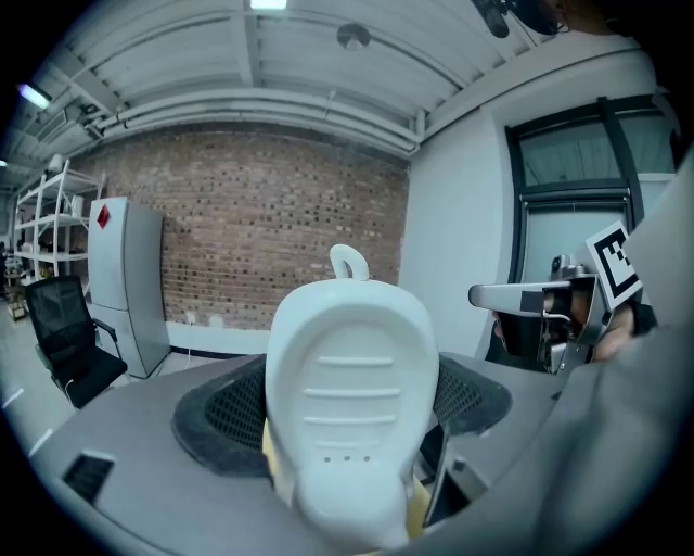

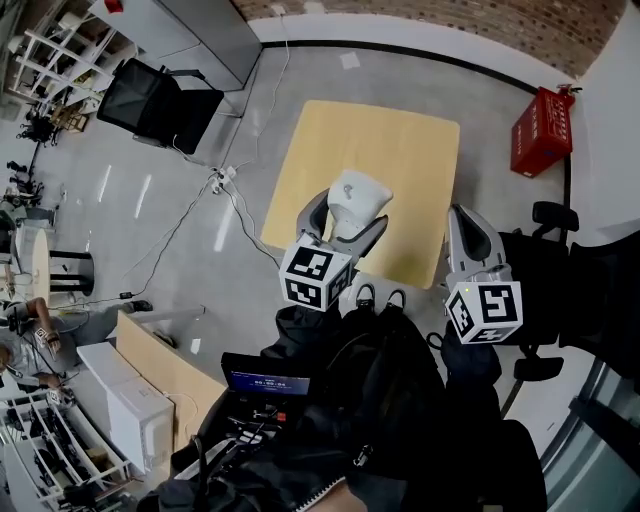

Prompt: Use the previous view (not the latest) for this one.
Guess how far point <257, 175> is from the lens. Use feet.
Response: 4.1 ft

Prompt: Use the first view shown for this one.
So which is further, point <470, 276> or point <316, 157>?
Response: point <316, 157>

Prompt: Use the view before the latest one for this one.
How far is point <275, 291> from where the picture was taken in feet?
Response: 4.9 ft

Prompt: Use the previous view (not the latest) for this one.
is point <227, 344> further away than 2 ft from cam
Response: yes

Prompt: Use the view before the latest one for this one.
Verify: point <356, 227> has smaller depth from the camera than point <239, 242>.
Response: no

